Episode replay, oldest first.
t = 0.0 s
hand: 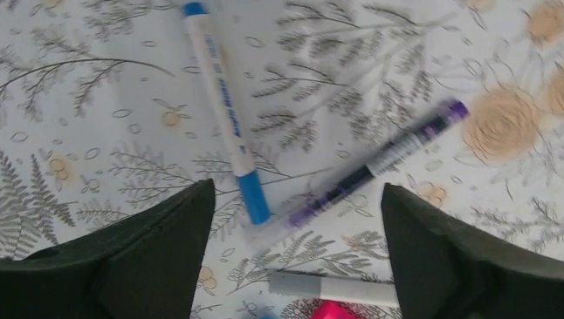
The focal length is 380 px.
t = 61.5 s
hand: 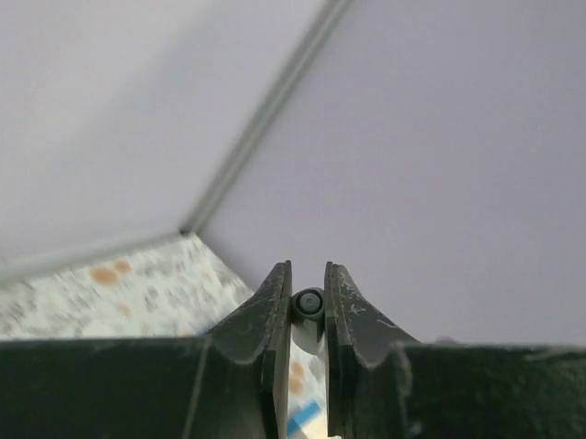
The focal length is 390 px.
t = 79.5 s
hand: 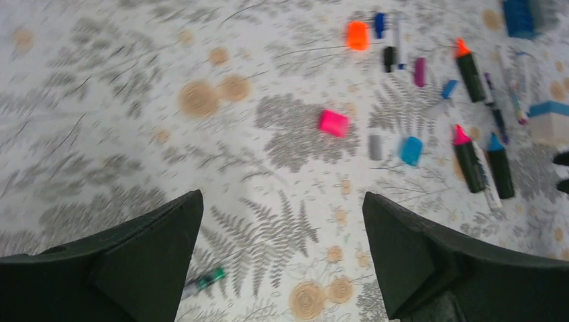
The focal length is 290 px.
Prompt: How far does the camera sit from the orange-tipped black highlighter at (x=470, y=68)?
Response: 0.420 metres

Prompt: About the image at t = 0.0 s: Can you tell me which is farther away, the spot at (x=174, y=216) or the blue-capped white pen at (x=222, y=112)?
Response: the blue-capped white pen at (x=222, y=112)

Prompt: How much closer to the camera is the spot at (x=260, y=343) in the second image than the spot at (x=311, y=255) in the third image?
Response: 0.238 metres

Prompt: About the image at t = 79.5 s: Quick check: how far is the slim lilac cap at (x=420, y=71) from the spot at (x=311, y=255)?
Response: 0.288 metres

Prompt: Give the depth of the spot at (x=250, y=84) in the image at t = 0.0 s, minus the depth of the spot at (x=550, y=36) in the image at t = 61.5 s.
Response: -0.364 metres

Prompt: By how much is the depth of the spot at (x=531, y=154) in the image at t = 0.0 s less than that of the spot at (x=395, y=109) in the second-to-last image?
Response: 0.483 metres

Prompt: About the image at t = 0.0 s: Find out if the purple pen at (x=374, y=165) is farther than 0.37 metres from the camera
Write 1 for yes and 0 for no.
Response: 0

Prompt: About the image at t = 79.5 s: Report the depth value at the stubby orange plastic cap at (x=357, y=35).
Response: 0.366 metres

